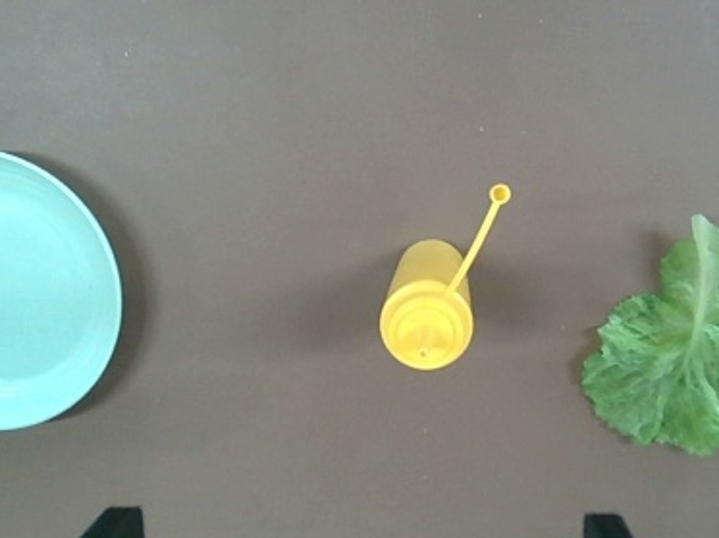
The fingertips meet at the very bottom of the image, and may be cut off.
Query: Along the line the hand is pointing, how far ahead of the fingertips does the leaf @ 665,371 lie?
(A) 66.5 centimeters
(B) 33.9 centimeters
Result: (B) 33.9 centimeters
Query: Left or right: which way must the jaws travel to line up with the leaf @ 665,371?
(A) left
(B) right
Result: (B) right
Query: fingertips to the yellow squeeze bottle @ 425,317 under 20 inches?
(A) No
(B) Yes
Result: (B) Yes
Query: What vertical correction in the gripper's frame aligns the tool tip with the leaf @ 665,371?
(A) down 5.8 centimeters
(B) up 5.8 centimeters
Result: (A) down 5.8 centimeters
